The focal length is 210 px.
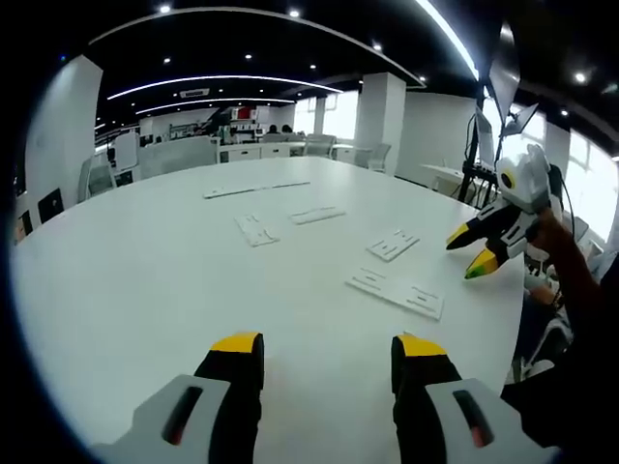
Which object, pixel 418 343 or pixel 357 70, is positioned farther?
pixel 357 70

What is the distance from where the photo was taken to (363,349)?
13.9cm

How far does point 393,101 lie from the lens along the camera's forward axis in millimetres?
3364

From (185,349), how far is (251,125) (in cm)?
600.4

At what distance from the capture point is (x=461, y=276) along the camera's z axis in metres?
0.23

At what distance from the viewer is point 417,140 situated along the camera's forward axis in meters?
4.22

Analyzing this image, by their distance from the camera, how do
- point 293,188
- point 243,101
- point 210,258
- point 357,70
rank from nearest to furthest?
point 210,258 < point 293,188 < point 357,70 < point 243,101

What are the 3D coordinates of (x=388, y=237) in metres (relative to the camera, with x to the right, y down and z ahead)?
(0.103, -0.002, 0.310)

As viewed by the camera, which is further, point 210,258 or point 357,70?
point 357,70

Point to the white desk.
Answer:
[145, 280]

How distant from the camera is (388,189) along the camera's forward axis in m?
0.59

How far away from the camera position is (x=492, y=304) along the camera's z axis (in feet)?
0.58

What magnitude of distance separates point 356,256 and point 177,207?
15.34 inches

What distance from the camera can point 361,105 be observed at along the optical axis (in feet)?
12.37

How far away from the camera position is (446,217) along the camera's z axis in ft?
1.42

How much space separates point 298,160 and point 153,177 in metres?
0.76

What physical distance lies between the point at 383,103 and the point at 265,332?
443.1 cm

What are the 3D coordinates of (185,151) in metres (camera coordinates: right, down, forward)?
(-0.819, -0.518, 0.933)
